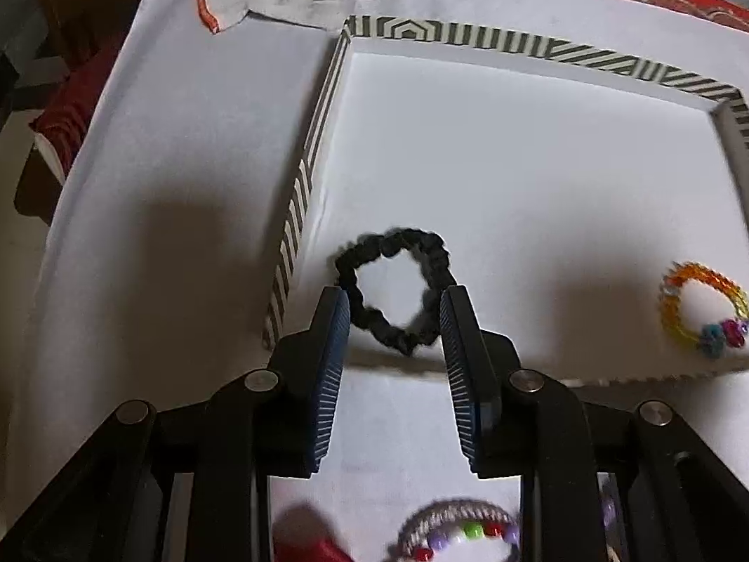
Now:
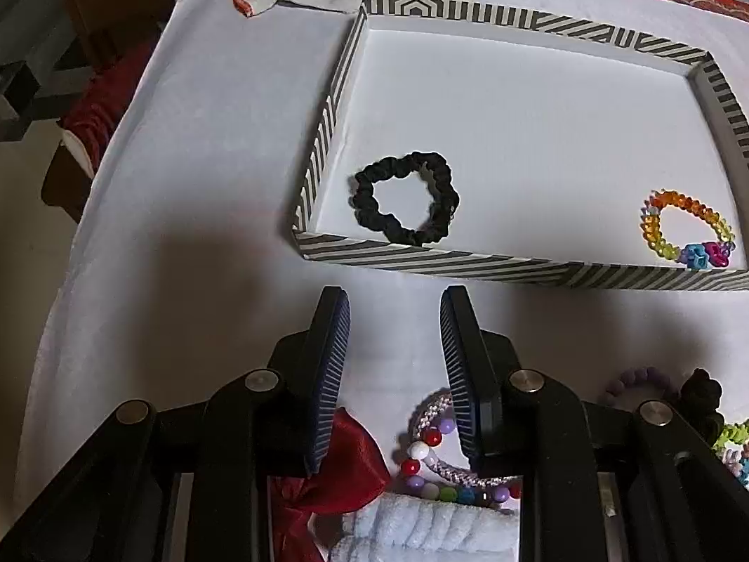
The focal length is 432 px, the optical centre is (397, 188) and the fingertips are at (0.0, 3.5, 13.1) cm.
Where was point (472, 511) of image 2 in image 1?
out of view
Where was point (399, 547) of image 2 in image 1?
out of view
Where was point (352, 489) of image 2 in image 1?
out of view
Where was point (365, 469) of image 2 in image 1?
out of view
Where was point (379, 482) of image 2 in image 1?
out of view
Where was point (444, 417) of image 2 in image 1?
[436, 534]
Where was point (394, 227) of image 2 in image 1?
[381, 326]
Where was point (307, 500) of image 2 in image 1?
out of view
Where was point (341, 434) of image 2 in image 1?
out of view
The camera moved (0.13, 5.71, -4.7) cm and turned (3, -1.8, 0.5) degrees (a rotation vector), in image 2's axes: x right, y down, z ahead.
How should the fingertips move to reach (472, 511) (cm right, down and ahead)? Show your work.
In image 1: out of view, so can't triangulate
Depth: about 14.8 cm
Right of the camera: about 3.3 cm
Down from the camera: about 14.1 cm
Offset = (right, down, depth) - fingertips = (3.3, 14.1, 14.8) - (0.0, 3.5, 13.1) = (3.3, 10.6, 1.7) cm
Between the fingers? no
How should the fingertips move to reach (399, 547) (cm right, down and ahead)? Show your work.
In image 1: out of view, so can't triangulate
Depth: about 13.6 cm
Right of the camera: about 0.1 cm
Down from the camera: about 15.2 cm
Offset = (right, down, depth) - fingertips = (0.1, 15.2, 13.6) - (0.0, 3.5, 13.1) = (0.1, 11.7, 0.5) cm
Between the fingers? no
